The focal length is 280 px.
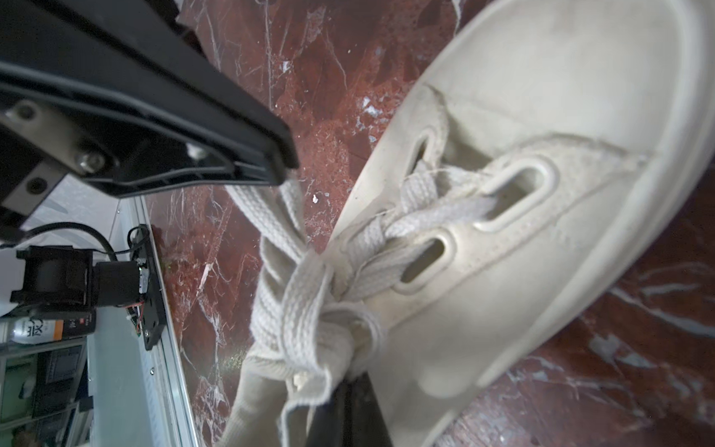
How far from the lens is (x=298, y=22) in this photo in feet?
0.789

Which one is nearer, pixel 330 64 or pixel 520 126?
pixel 520 126

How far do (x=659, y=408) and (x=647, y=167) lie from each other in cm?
8.2

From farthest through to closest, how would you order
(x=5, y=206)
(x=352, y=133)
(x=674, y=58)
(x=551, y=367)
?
(x=352, y=133) → (x=551, y=367) → (x=5, y=206) → (x=674, y=58)

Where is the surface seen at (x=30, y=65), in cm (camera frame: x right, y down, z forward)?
(-6.6, -3.0, 5.3)

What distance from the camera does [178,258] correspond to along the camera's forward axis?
38.2 cm

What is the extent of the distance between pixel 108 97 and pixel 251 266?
218 millimetres

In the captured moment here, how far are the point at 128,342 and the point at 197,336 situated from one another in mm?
289

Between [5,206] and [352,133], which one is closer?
[5,206]

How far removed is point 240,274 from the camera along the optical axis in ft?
0.898

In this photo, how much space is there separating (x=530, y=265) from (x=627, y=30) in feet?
0.184

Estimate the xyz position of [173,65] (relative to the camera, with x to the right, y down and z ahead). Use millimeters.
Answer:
(-42, -34, 62)

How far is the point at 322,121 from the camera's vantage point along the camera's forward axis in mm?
212

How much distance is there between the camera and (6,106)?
0.210ft

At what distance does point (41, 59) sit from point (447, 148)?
0.105 meters

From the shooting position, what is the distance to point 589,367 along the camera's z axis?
11.0 centimetres

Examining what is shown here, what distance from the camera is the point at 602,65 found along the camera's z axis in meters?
0.070

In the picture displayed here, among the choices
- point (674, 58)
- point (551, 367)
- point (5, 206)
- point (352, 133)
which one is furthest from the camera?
point (352, 133)

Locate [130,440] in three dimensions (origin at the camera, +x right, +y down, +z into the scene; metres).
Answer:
(-0.362, 0.322, 0.442)

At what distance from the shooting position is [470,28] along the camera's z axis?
0.095 m

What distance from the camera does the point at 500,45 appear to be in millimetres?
86

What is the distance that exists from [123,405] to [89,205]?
416 millimetres

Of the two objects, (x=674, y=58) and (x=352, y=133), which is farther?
(x=352, y=133)
